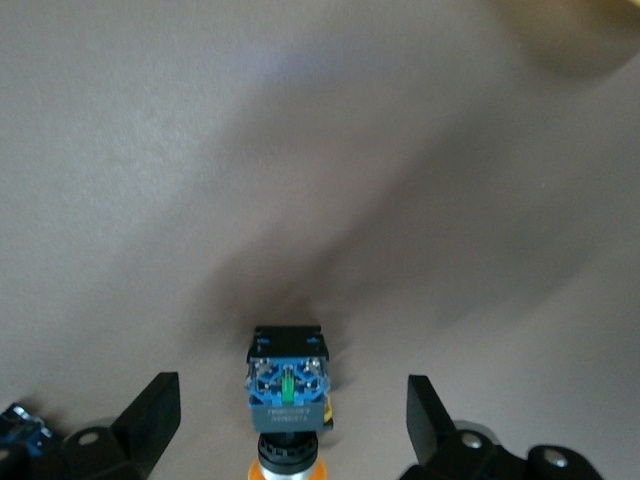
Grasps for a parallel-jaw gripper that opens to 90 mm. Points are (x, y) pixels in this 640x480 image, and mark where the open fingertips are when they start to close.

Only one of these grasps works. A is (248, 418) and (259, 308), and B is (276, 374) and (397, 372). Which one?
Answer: A

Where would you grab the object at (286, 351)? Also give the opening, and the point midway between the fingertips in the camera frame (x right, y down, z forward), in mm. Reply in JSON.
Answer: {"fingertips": [[227, 367], [348, 365]], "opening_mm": 58, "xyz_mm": [-16, 60, 187]}

